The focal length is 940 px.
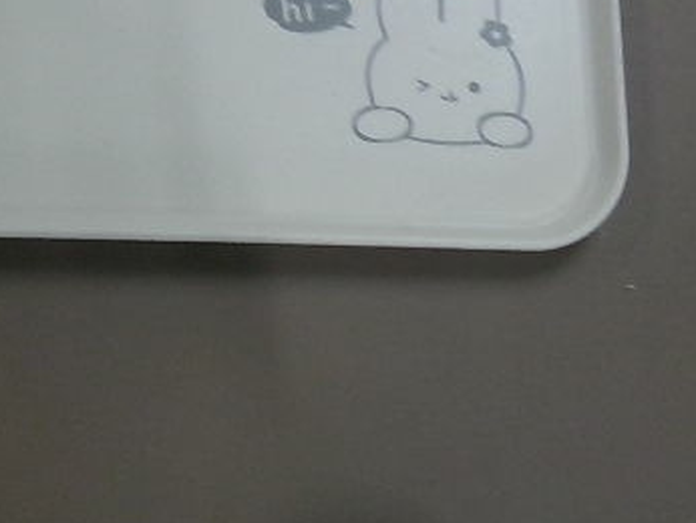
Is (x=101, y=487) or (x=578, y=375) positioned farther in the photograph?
(x=578, y=375)

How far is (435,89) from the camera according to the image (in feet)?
1.01

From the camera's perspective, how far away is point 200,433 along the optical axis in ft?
0.93

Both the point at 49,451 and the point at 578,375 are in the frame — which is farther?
the point at 578,375

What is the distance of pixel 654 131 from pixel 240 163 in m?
0.14

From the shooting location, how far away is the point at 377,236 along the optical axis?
0.29m

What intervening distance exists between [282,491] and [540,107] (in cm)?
14.9

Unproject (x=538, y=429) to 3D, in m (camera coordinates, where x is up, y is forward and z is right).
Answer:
(-0.053, 0.296, 0.060)

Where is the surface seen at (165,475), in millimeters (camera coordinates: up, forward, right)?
(-63, 281, -53)

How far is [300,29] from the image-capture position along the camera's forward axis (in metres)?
0.30

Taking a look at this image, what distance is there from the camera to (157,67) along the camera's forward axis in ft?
0.97

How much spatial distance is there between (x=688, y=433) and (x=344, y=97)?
15.7 centimetres

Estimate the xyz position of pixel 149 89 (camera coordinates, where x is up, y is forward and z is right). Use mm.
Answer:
(54, 295, -62)

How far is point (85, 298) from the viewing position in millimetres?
285

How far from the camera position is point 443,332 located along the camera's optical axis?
29.7 cm

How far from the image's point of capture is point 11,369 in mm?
280

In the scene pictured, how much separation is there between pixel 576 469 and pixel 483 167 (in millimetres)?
101

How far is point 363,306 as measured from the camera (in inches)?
11.60

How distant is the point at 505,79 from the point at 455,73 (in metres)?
0.02

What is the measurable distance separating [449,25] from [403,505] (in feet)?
0.51
